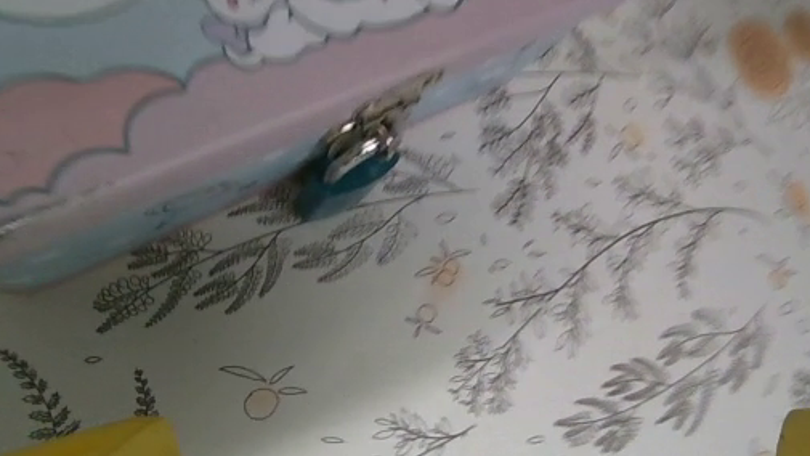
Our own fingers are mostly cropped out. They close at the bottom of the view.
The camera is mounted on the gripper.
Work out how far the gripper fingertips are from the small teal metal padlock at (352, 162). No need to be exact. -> 7 cm
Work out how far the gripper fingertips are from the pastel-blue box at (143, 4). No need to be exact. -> 9 cm
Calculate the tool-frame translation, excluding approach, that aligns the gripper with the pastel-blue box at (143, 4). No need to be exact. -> left by 5 cm; up by 6 cm
